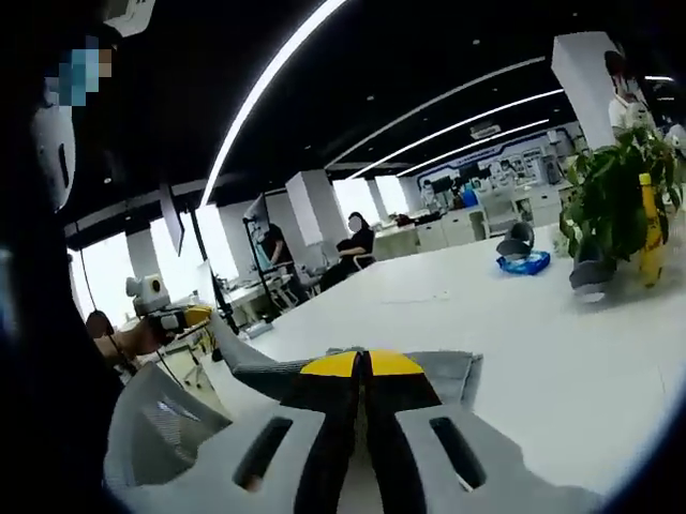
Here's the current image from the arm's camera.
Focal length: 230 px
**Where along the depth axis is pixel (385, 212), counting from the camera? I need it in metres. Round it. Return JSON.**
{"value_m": 5.4}

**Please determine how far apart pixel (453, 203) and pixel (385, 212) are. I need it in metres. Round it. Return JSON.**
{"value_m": 2.1}

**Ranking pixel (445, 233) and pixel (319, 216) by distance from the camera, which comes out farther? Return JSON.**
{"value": "pixel (319, 216)"}

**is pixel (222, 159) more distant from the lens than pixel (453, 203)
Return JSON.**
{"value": false}

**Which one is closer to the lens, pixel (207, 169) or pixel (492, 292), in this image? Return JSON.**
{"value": "pixel (492, 292)"}

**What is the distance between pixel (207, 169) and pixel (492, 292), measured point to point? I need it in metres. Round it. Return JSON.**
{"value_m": 4.2}

